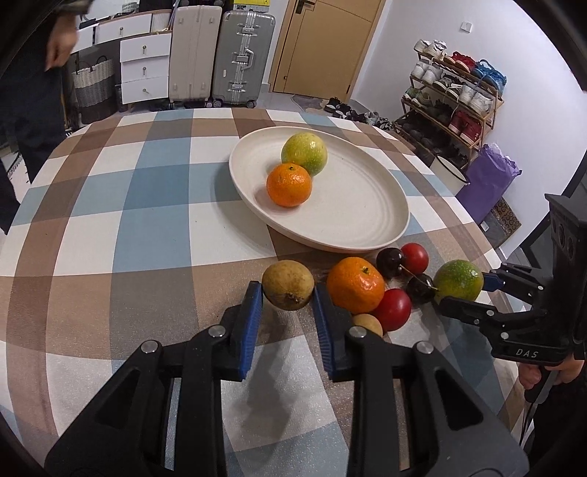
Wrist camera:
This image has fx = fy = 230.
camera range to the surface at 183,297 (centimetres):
15.4
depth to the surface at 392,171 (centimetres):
37.7
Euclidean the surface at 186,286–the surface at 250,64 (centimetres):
174.2
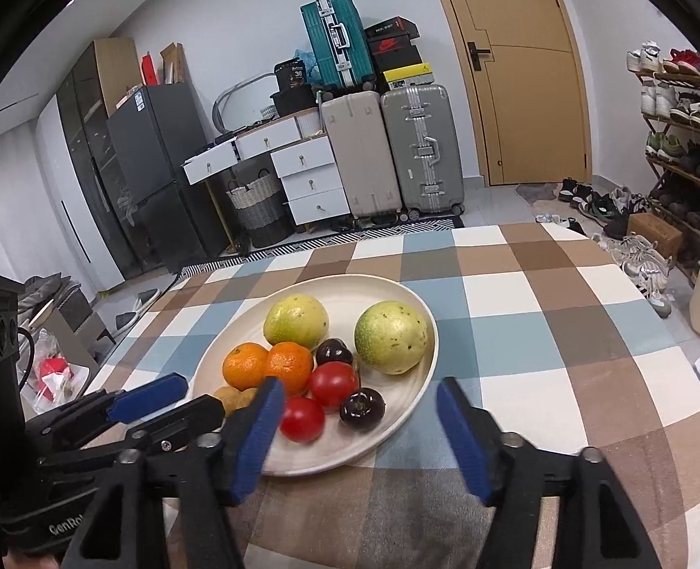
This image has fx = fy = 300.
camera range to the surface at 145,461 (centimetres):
5.9
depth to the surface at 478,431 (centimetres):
7.3
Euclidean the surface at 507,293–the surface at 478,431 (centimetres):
22.5
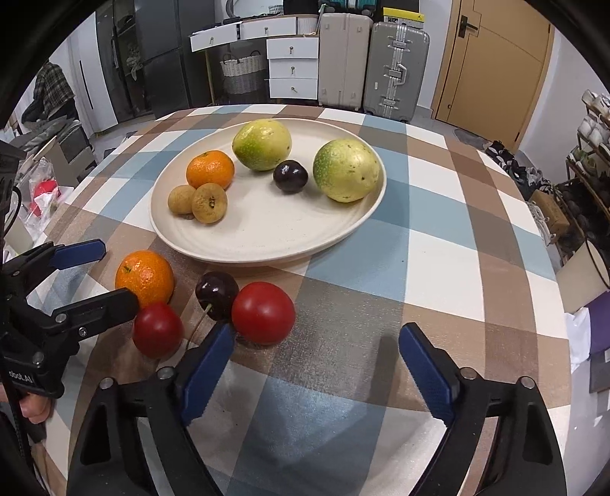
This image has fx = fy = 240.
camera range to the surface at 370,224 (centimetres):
18.8
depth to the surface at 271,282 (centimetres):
15.6
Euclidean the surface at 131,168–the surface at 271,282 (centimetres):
31.3
